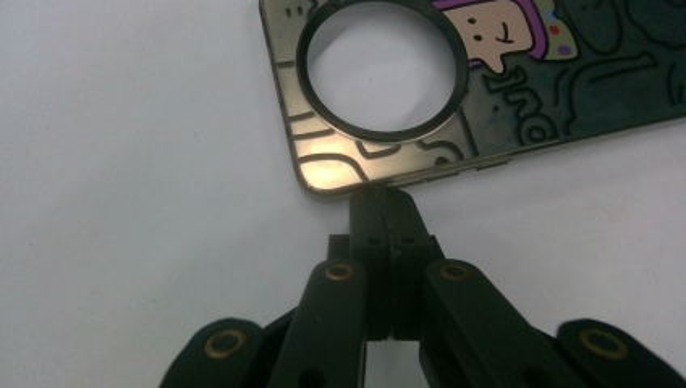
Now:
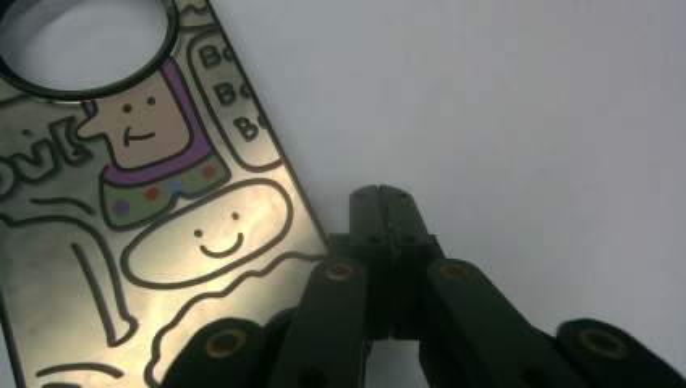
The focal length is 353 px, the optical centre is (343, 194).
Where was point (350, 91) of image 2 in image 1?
[542, 259]
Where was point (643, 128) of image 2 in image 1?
out of view
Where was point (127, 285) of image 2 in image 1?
out of view
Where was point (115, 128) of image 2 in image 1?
hidden
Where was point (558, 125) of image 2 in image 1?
out of view
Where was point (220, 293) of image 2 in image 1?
out of view
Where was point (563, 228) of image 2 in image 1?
out of view
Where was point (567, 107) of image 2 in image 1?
out of view
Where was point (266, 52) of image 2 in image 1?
[448, 208]
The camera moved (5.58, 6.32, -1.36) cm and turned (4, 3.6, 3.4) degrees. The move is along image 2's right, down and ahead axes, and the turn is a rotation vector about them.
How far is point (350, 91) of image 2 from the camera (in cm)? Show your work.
Same point in image 1: (542, 259)
Lens distortion: small
With the camera's turn undone = (542, 259) rotated by (-4, -3.6, -3.4) degrees = (520, 271)
Shift in y = 271 − 91 = 180 px
Pixels from centre = 271 − 194 = 77 px
Depth = (focal length × move down − pixels from centre × move ahead) / shift = (353 × 6.32 − 77 × (-1.36)) / 180 = (2230.96 − (-104.72)) / 180 = 2335.68 / 180 = 13.0 cm
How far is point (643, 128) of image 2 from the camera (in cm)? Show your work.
Same point in image 1: out of view, so can't triangulate
Depth by eye ≈ 14.1 cm
